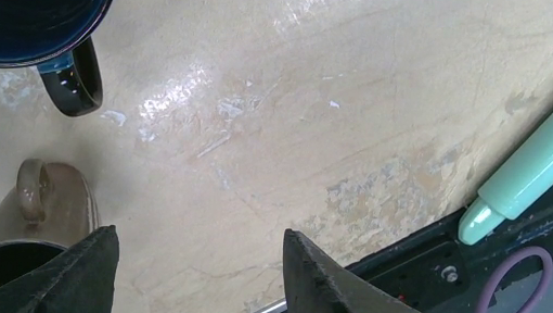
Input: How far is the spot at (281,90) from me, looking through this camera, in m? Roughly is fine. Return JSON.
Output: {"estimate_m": 0.29}
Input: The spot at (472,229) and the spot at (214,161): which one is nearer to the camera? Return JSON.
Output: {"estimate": "spot at (214,161)"}
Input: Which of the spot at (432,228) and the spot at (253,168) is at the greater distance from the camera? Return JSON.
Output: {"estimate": "spot at (432,228)"}
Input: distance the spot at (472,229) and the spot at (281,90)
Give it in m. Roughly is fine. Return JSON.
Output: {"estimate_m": 0.19}
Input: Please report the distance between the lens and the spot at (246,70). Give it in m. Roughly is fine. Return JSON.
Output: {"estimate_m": 0.28}
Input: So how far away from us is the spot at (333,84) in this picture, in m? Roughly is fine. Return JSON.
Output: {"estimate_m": 0.30}
